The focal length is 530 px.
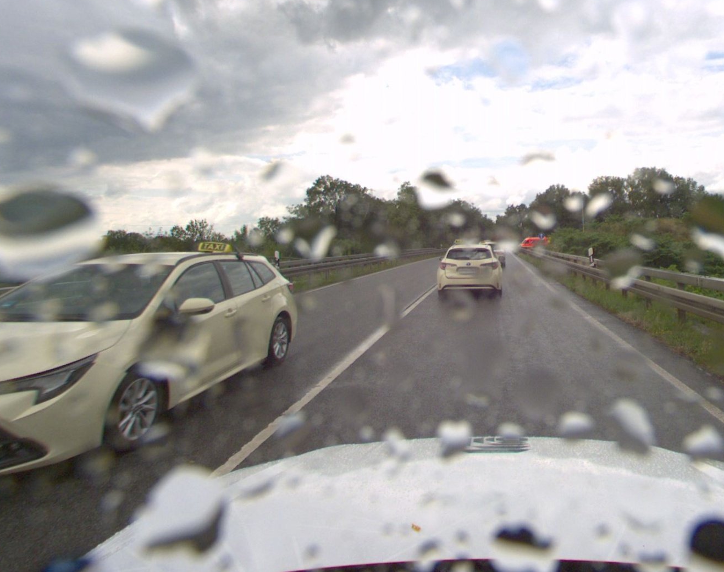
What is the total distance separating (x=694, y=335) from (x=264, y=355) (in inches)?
225

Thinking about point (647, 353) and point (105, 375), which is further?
point (647, 353)

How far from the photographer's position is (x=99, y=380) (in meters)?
4.84

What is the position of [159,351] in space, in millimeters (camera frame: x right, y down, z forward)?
(-1667, 539, 5143)

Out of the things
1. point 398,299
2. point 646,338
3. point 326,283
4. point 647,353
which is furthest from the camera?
point 326,283

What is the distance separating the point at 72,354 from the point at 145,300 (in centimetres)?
65

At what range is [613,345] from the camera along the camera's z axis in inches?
284

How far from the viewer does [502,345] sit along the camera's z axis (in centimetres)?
752

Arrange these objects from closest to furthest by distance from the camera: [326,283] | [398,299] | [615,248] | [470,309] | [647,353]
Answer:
[647,353] < [470,309] < [398,299] < [326,283] < [615,248]

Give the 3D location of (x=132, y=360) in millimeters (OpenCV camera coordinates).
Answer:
(-1786, 575, 4897)

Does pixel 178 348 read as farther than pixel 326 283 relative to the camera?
No

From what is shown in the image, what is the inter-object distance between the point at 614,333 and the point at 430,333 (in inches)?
118

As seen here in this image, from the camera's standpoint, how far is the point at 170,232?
3125 inches

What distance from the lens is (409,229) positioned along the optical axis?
63394 millimetres

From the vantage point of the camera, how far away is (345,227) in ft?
262

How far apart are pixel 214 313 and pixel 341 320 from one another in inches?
206

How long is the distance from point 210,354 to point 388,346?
297 cm

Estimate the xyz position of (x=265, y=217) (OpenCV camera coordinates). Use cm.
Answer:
(-1310, -973, 8042)

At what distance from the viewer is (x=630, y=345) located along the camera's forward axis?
701 centimetres

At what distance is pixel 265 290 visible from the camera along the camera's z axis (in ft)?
22.5

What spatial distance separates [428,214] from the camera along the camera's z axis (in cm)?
7270

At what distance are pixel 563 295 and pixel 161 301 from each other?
1136cm

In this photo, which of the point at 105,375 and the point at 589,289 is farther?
the point at 589,289
